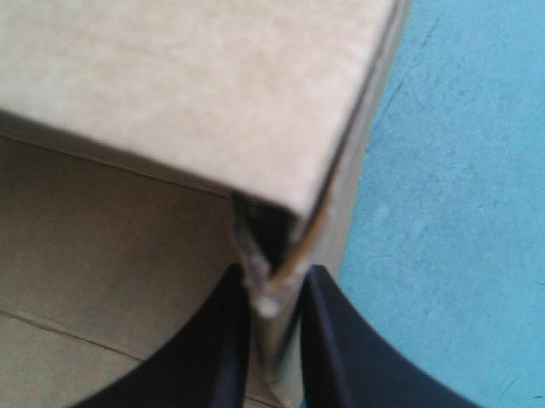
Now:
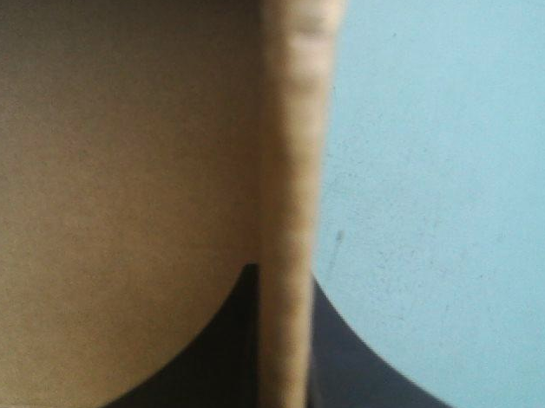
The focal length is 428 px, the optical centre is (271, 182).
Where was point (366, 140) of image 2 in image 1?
out of view
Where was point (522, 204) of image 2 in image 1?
out of view
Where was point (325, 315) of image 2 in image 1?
on the gripper
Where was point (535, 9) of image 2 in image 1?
out of view
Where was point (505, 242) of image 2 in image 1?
out of view
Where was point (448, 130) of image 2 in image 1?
out of view
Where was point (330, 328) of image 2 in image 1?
on the gripper
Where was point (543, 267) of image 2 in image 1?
out of view
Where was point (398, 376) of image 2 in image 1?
on the gripper
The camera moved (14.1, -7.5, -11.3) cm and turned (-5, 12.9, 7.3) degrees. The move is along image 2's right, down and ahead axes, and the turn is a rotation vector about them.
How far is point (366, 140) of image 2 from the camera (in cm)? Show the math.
Match in image 1: out of view, so can't triangulate
Depth by eye ≈ 40.9 cm
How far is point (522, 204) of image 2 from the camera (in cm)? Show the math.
Match in image 1: out of view, so can't triangulate
Depth by eye ≈ 40.7 cm
